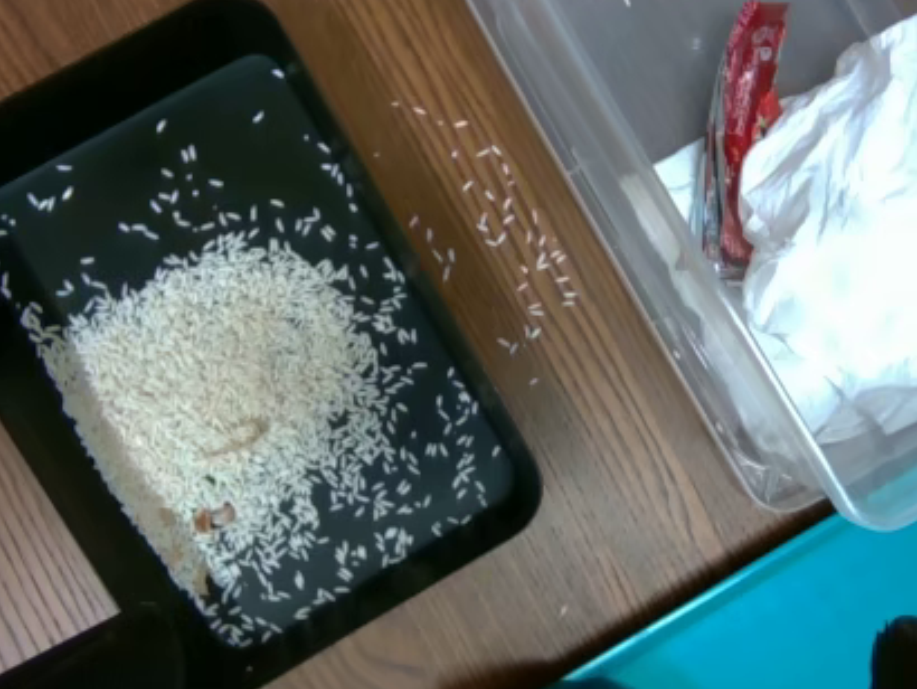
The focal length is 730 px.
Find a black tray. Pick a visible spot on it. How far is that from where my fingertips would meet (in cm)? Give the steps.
Where the fingertips would meet: at (524, 648), depth ≈ 9.5 cm
Black tray: at (206, 70), depth ≈ 34.1 cm
Forward = object depth − fingertip depth = 34.1 − 9.5 = 24.6 cm
Right of the fingertips ≈ -15.3 cm
Down from the fingertips ≈ -18.5 cm
Total distance = √(forward² + right² + down²) = √(24.6² + (-15.3)² + (-18.5)²) = 34.4 cm
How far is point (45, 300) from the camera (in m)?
0.34
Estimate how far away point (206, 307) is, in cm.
34.3
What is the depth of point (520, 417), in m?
0.36
